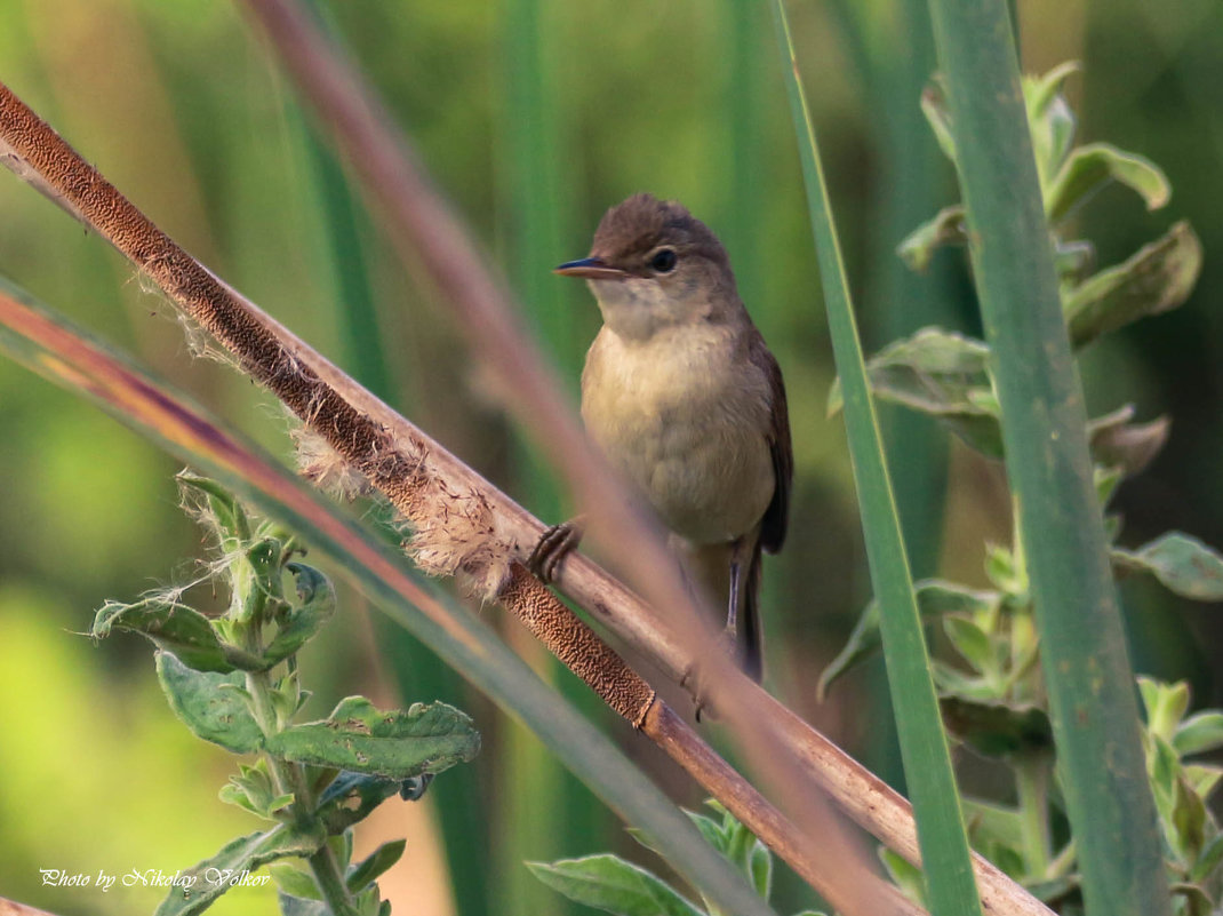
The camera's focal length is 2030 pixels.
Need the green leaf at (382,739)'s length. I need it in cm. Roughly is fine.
5 cm
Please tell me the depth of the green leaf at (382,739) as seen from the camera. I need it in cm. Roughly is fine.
45 cm
